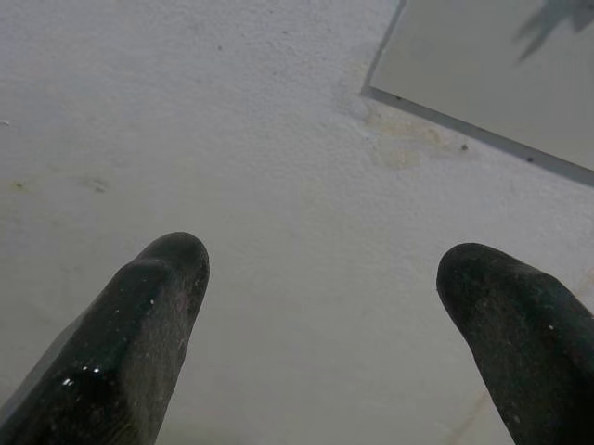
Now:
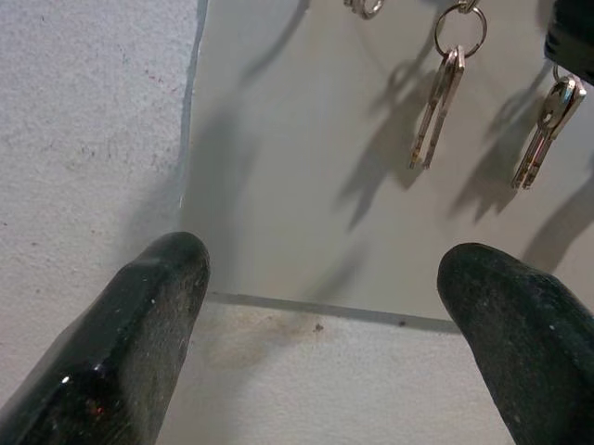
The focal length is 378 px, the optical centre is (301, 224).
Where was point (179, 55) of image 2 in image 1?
out of view
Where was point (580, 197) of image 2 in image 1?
out of view
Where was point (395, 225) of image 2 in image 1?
[556, 65]
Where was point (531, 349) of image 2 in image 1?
on the gripper
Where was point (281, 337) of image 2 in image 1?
[433, 150]
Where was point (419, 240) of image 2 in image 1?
[571, 83]
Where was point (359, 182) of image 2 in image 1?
[541, 20]
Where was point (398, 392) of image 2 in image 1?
[505, 222]
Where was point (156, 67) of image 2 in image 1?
out of view
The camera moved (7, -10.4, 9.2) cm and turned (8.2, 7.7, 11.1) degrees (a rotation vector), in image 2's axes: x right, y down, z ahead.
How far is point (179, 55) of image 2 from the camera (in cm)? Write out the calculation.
Same point in image 1: out of view, so can't triangulate
Depth by eye ≈ 17.2 cm
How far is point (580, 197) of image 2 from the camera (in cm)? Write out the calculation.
Same point in image 1: out of view, so can't triangulate
Depth by eye ≈ 21.7 cm
